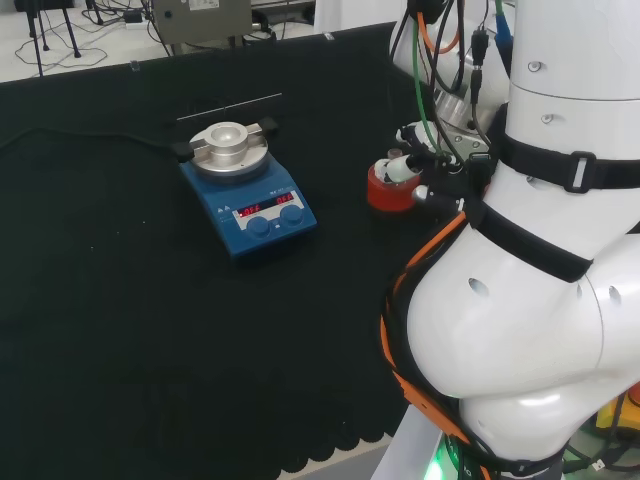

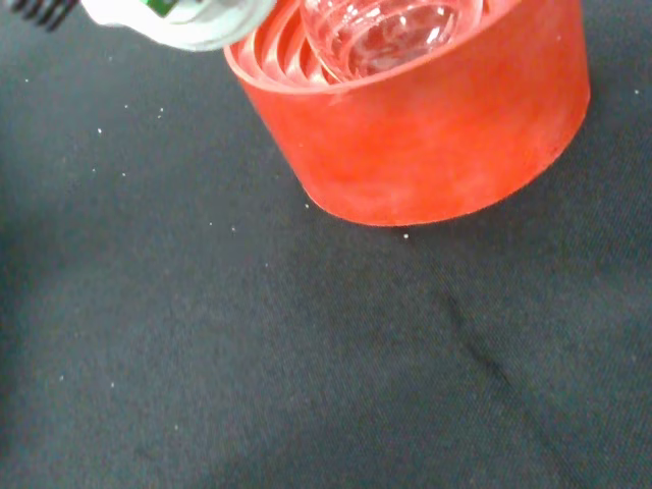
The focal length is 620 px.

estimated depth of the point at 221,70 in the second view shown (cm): 27
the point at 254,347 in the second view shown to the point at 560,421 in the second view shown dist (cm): 8
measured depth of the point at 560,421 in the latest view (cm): 13
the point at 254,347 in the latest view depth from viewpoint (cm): 17
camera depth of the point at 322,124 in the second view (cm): 15
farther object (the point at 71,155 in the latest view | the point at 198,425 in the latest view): point at 71,155 in the latest view
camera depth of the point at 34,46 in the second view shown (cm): 36
